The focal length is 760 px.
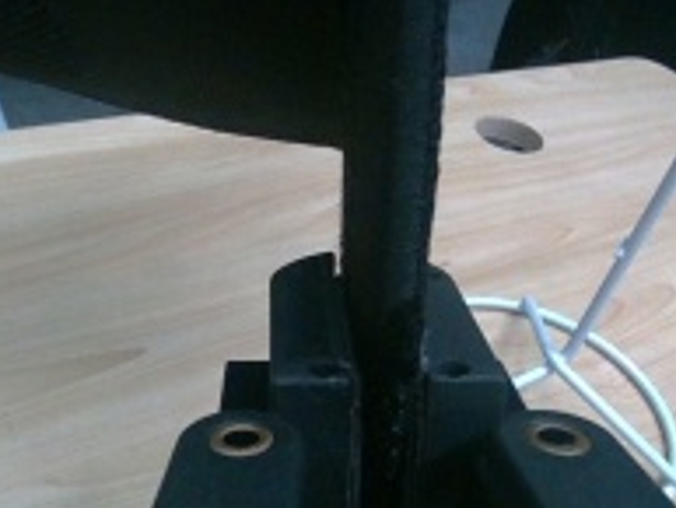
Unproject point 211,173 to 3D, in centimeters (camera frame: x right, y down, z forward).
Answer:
(-7.4, -4.7, 44.2)

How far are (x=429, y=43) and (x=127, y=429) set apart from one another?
250 millimetres

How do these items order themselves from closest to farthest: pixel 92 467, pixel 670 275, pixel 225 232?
pixel 92 467 → pixel 225 232 → pixel 670 275

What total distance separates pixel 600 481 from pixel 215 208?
1.188 feet

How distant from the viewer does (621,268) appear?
299mm

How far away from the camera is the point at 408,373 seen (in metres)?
0.085

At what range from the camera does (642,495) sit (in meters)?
0.067

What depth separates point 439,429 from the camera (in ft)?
0.265

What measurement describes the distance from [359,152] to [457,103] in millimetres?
521

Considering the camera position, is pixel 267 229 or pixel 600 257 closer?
pixel 267 229

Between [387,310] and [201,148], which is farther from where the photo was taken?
[201,148]

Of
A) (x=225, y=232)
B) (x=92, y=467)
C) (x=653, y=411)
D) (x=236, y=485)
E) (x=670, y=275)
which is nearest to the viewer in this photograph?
(x=236, y=485)

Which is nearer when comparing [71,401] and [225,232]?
[71,401]

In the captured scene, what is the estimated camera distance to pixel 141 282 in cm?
35.7

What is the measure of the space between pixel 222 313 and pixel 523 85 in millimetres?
381

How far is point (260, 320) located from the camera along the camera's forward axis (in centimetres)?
35.4

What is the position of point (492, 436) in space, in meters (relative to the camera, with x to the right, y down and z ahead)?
(0.015, 0.018, 0.076)

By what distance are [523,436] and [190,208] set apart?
35.3 centimetres

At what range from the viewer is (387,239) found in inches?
3.21

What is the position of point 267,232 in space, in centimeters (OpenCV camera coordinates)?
(-3.8, -1.1, 40.8)

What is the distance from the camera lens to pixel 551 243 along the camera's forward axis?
45.7 cm

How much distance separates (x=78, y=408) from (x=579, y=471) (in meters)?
0.259

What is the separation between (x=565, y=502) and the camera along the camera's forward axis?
6.5 cm
